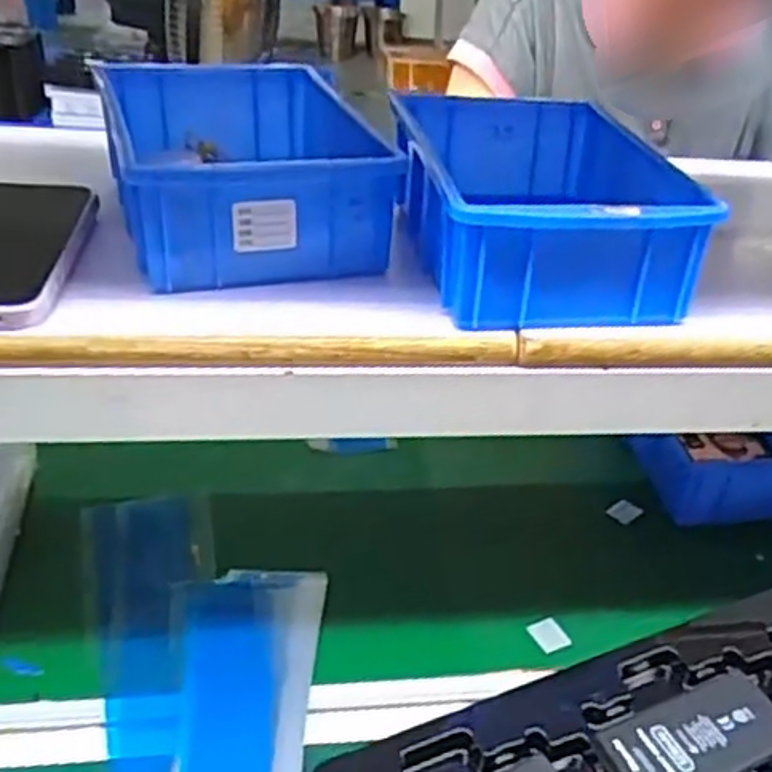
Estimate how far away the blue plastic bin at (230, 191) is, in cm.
51.5
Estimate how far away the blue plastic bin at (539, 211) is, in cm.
50.7
